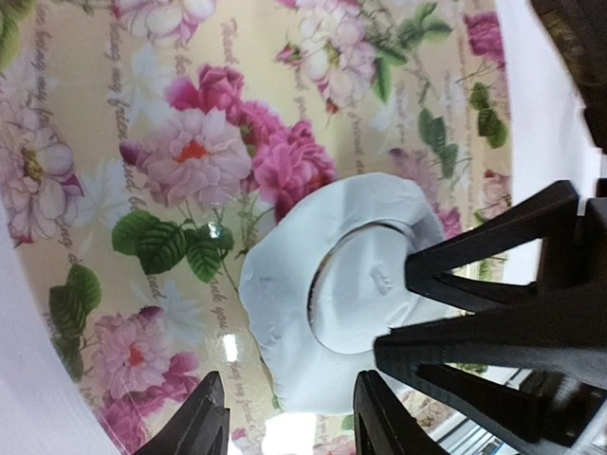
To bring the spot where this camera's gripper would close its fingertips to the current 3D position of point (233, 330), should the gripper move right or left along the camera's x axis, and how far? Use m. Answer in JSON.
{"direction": "left", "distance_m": 0.021}

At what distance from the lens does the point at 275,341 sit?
4.11 inches

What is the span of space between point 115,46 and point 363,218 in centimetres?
9.9

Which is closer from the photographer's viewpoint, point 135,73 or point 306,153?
point 135,73

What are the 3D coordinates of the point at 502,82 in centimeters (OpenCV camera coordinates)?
(11.0, -7.3, 13.6)

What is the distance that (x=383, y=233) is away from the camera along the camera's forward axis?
0.121 m

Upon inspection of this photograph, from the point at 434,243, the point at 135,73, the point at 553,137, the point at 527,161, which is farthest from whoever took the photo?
the point at 553,137

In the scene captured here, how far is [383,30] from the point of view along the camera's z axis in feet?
0.360

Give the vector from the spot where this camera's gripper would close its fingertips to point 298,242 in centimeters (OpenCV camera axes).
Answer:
(0.1, -4.5, 0.8)

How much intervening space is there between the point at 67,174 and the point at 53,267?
0.086 ft

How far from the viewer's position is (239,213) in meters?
0.099

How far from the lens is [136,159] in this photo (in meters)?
0.083

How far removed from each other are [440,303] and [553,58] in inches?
9.75

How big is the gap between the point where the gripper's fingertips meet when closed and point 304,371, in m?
0.020

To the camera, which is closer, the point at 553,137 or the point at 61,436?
the point at 61,436

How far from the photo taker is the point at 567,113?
22.1cm

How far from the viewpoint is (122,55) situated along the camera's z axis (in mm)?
75

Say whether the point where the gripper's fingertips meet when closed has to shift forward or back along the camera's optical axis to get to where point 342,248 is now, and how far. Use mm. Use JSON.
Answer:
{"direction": "forward", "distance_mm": 19}

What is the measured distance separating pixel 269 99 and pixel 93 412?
0.378 feet

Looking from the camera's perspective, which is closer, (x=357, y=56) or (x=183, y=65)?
(x=183, y=65)

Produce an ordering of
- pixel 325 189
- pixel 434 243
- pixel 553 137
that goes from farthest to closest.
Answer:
pixel 553 137 → pixel 434 243 → pixel 325 189

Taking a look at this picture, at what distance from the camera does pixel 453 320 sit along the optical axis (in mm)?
80

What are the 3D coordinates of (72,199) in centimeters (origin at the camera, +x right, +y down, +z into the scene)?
(-6.3, -0.6, 7.7)

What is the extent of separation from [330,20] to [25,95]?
101 millimetres

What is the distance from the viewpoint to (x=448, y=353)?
7.5 centimetres

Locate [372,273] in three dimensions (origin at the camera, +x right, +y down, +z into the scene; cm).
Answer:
(3.0, 2.0, 12.2)

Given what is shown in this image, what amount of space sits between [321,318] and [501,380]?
0.275 m
